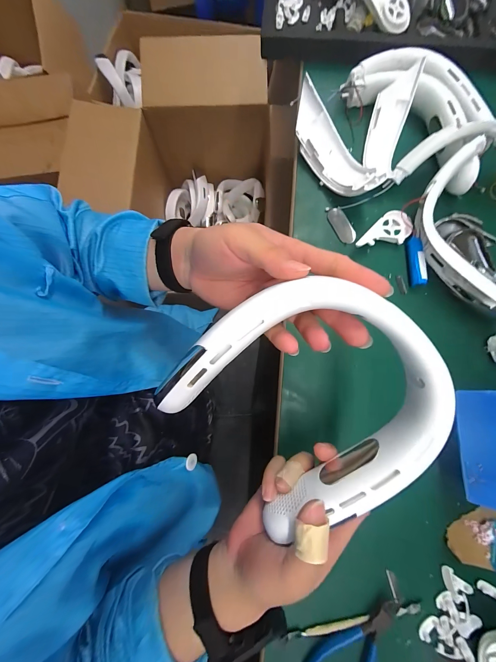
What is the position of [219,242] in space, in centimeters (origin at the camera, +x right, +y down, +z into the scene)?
(-2.1, -6.6, 19.4)

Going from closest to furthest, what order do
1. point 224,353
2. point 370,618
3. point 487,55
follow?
1. point 224,353
2. point 370,618
3. point 487,55

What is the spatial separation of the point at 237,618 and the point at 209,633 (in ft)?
0.08

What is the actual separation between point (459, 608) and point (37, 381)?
1.552ft

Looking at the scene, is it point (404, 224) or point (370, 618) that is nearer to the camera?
point (370, 618)

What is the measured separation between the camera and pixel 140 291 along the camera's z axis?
291 mm

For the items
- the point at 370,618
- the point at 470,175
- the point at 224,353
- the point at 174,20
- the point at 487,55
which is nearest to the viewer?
the point at 224,353

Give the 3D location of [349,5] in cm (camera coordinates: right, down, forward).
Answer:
(16.4, -52.6, 42.0)

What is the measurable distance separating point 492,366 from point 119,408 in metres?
0.46

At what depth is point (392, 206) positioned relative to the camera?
0.37m

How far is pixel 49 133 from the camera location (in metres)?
0.83

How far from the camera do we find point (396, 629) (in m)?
0.28

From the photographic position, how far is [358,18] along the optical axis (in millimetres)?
403

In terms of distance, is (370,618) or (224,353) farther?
(370,618)

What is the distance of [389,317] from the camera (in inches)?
6.44

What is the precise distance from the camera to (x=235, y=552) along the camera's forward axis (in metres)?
0.24

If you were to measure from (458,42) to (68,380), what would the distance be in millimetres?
702

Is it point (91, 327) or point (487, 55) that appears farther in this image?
point (487, 55)

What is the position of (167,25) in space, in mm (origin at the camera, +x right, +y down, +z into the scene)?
(-315, -1198, 1018)

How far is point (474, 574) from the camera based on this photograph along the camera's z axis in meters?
0.29

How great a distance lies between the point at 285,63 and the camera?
834 mm

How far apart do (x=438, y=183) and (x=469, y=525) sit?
16.16 inches

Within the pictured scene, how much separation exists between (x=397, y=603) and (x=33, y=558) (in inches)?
13.90
